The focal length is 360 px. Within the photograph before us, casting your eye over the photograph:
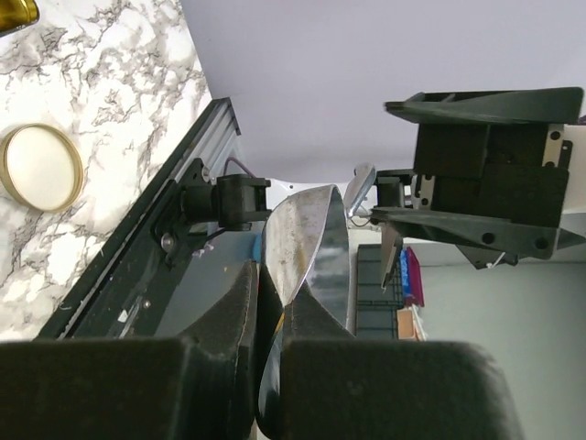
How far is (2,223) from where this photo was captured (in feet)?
1.032

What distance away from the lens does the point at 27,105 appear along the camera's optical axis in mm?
342

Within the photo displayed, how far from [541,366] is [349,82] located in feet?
10.057

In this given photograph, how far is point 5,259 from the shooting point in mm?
316

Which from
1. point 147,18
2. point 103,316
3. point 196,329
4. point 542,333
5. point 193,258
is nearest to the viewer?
point 196,329

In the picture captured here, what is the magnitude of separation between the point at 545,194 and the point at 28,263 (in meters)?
0.436

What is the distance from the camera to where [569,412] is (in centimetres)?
257.5

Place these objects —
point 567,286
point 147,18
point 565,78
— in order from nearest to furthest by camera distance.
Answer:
point 147,18 < point 565,78 < point 567,286

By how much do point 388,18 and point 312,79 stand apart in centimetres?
18.0

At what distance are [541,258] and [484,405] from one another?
248 mm

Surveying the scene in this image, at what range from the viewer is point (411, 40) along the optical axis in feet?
2.194

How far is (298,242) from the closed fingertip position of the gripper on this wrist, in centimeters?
2.8

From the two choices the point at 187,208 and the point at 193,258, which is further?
the point at 193,258

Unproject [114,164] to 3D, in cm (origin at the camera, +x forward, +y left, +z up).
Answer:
(45.5, 23.1, 7.6)

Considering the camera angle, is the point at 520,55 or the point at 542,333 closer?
the point at 520,55

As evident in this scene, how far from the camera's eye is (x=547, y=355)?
111.07 inches

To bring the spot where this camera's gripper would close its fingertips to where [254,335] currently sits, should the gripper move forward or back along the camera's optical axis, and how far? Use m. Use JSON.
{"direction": "back", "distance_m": 0.075}

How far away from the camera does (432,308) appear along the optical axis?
10.367 feet

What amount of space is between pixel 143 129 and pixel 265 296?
48.6 cm

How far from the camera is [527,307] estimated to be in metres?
3.065

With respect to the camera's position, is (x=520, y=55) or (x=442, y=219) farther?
(x=520, y=55)

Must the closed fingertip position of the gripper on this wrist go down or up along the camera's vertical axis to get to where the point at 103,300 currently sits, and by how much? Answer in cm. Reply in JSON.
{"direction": "down", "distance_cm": 7.2}

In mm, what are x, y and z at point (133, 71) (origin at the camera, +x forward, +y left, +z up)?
(495, 226, 212)

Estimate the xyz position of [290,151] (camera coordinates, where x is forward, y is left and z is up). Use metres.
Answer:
(0.885, 0.012, 0.179)

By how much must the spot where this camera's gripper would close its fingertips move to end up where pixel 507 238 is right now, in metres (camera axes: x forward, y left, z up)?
(0.086, -0.146, 0.009)

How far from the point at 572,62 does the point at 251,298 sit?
0.858 metres

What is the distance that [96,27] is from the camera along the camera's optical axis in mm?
431
